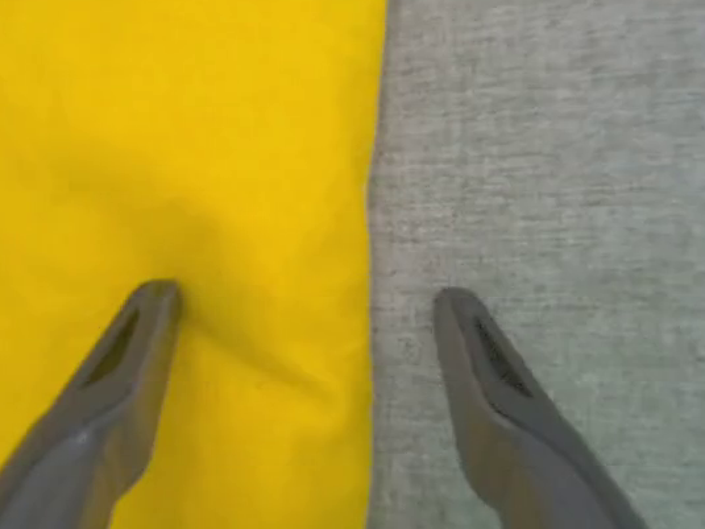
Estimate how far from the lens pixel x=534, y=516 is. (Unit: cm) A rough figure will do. The camera is 7 centimeters from pixel x=534, y=516.
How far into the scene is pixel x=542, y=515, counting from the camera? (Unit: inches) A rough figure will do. About 3 inches from the camera.
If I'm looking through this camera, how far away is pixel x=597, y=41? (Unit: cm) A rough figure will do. Looks like 11 centimeters.
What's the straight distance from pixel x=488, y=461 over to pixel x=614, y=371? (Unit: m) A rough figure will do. approx 0.03 meters
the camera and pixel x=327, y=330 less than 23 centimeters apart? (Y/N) Y.
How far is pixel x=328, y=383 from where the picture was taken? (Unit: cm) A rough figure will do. I'd say 10 centimeters.
